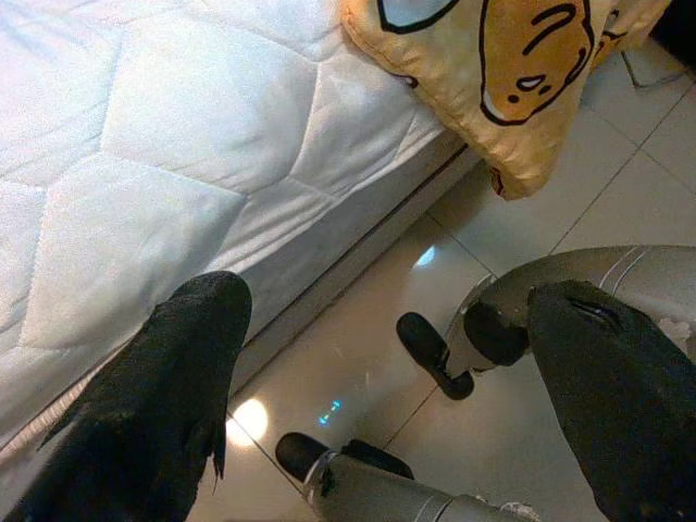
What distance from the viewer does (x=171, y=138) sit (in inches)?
9.95

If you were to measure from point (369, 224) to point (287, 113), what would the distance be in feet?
0.728

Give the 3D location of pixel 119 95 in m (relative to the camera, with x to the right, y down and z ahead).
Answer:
(-0.132, -0.098, 0.247)

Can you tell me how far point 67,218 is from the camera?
232 millimetres

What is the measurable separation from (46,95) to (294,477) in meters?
0.660

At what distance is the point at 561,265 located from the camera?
410 millimetres

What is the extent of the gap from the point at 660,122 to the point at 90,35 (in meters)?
1.201

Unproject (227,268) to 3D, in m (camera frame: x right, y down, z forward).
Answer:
(-0.085, 0.000, 0.301)

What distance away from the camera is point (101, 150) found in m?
0.241

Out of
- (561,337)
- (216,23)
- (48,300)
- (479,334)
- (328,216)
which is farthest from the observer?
(479,334)

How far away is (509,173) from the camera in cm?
47.0

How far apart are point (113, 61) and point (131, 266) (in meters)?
0.118

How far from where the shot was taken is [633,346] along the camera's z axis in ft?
0.234

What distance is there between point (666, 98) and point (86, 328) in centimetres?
129.0

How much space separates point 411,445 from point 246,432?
0.291m

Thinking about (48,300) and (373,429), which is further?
(373,429)

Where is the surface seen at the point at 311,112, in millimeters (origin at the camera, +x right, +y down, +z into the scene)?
(-28, -104, 295)

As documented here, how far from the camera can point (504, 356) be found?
0.497m

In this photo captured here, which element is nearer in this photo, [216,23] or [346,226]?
[216,23]

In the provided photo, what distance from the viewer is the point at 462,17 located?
0.319 m

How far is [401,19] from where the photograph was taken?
29.1 cm

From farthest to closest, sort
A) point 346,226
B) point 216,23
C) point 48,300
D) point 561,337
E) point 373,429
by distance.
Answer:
point 373,429 → point 346,226 → point 216,23 → point 48,300 → point 561,337

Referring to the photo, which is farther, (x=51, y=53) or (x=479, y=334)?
(x=479, y=334)
